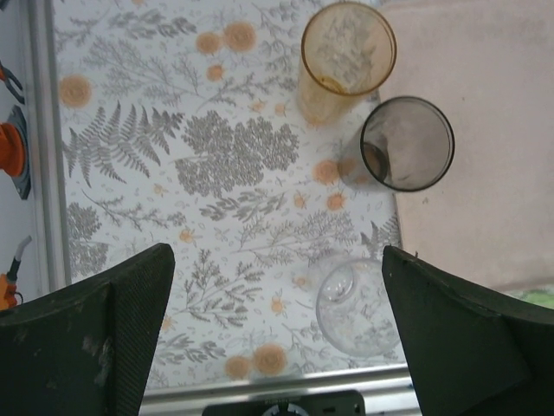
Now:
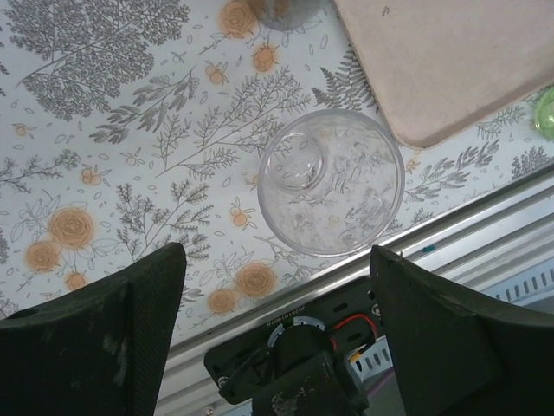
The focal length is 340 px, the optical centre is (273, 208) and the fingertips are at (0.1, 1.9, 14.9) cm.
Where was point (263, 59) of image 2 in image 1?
[334, 202]
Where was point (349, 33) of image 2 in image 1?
[397, 206]
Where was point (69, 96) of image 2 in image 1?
[199, 180]
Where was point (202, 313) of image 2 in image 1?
[217, 371]
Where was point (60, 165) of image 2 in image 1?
[170, 221]
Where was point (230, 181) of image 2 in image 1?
[281, 275]
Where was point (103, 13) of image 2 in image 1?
[244, 140]
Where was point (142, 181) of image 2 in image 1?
[219, 252]
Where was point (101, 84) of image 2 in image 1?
[223, 180]
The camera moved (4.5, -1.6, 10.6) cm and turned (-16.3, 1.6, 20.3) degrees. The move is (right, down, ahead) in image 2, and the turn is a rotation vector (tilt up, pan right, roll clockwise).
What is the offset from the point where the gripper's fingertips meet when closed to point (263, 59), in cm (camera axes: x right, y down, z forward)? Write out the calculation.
Match in image 1: (334, 202)
Lens distortion: small
Corrected for the turn = (334, 202) rotated by (16.3, -1.6, -20.3) degrees = (304, 84)
Disparity in x = 304 − 263 = 41 px
Pixels from centre = 304 − 273 = 31 px
Depth = (focal length × move right − pixels from centre × move ahead) / disparity = (340 × 4.5 − 31 × 10.6) / 41 = (1530 − 328.6) / 41 = 1201.4 / 41 = 29.3 cm
Right of the camera = (x − centre x) × depth / focal length = (263 − 273) × 29.3 / 340 = -0.9 cm
Down from the camera = (y − centre y) × depth / focal length = (59 − 208) × 29.3 / 340 = -12.8 cm
From the fingertips = (right, down, depth) − fingertips = (-0.9, -12.8, 29.3) − (0.1, 1.9, 14.9) = (-1.0, -14.7, 14.4) cm
Between the fingers? no
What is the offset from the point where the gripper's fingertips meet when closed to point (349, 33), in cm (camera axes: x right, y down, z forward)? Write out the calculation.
Match in image 1: (397, 206)
Lens distortion: small, but there's too little parallax to triangulate reliably
Depth by eye ≈ 29.1 cm
Right of the camera = (x − centre x) × depth / focal length = (349 − 273) × 29.1 / 340 = 6.5 cm
Down from the camera = (y − centre y) × depth / focal length = (33 − 208) × 29.1 / 340 = -15.0 cm
From the fingertips = (right, down, depth) − fingertips = (6.5, -15.0, 29.1) − (0.1, 1.9, 14.9) = (6.4, -16.9, 14.2) cm
Between the fingers? no
